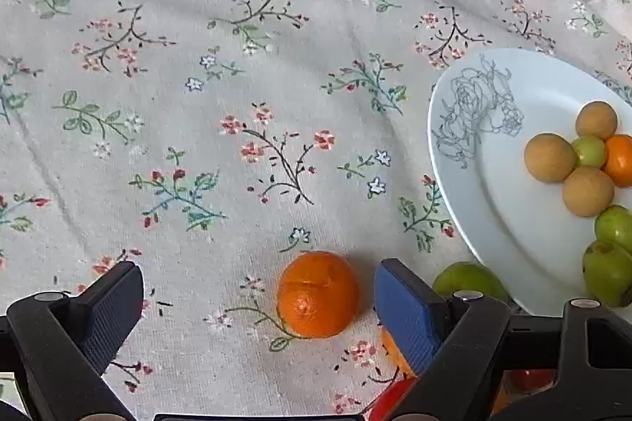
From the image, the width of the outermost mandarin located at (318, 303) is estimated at 3.3cm.
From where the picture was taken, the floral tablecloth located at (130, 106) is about 26.0cm away.
